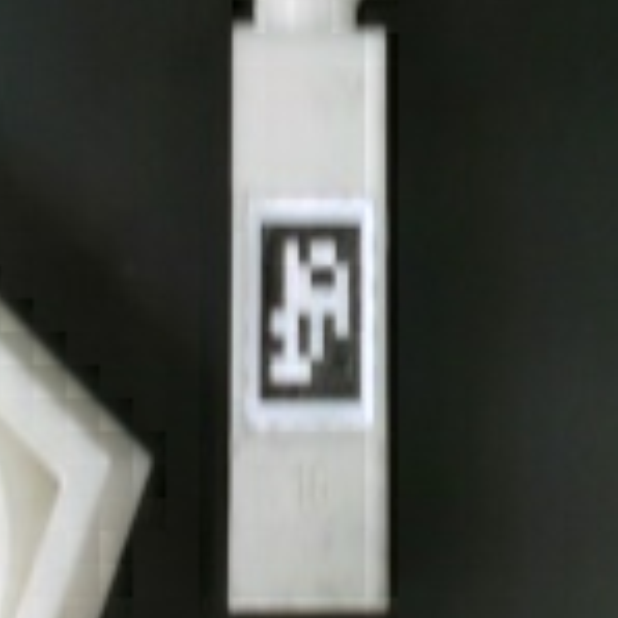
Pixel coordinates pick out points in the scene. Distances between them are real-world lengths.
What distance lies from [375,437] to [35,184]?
89 millimetres

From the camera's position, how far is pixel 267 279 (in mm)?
126

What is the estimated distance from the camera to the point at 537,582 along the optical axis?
151 millimetres

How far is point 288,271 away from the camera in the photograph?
0.13 metres

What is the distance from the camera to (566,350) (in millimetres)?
155

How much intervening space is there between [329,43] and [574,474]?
3.21 inches

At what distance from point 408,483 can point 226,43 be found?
0.241 ft

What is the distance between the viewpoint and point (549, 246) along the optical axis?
0.514ft

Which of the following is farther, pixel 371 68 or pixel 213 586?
pixel 213 586

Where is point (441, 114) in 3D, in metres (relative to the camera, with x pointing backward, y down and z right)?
(-0.159, -0.027, 0.032)

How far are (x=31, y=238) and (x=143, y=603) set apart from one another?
2.14 inches

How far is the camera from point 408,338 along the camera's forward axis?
0.15 metres

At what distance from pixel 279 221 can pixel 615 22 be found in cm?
9.3

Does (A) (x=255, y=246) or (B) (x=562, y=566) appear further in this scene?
(B) (x=562, y=566)

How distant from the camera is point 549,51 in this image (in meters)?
0.16

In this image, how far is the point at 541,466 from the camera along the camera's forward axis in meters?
0.15

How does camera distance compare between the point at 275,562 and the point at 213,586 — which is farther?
the point at 213,586

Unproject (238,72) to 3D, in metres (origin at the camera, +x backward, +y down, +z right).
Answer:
(-0.129, -0.026, -0.014)

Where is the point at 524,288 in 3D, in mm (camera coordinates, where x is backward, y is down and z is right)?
(-156, -3, 52)

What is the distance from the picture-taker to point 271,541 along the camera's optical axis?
0.12 metres
